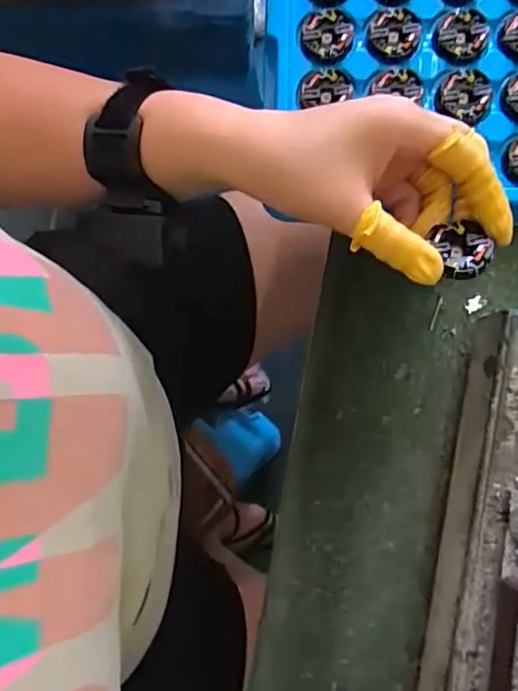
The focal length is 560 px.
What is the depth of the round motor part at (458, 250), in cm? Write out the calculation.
Edges: (432, 246), (495, 246)
True span ≈ 3.0 cm
Span in the image = 495 - 432 = 63 px
Distance from the camera = focal length · true span / span in the image = 560 · 3.0 / 63 = 26.7 cm
